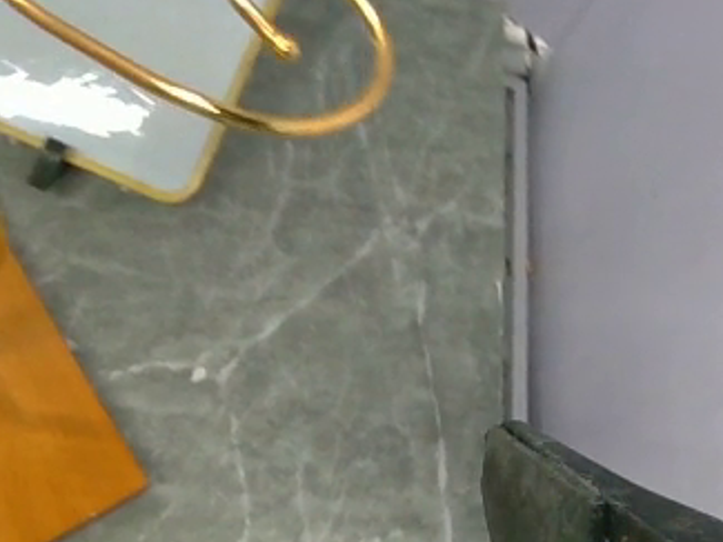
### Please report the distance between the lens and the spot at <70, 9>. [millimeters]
514

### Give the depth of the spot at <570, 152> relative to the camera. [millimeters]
679

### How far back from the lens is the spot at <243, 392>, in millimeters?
513

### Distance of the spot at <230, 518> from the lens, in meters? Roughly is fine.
0.47

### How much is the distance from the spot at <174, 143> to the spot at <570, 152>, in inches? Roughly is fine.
12

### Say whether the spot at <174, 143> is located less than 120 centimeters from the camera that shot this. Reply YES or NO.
YES

